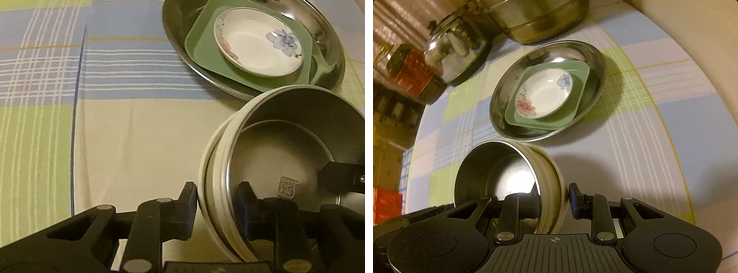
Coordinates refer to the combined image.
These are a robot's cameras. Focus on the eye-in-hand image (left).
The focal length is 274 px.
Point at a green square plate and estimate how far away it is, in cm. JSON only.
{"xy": [205, 36], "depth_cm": 28.5}
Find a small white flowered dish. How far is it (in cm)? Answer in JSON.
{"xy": [257, 44], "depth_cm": 30.7}
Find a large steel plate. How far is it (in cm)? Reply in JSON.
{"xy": [316, 15], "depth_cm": 32.3}
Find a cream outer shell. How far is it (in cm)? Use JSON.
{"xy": [302, 142], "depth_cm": 18.7}
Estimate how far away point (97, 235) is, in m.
0.072
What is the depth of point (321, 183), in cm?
18.4
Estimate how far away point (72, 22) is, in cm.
27.0
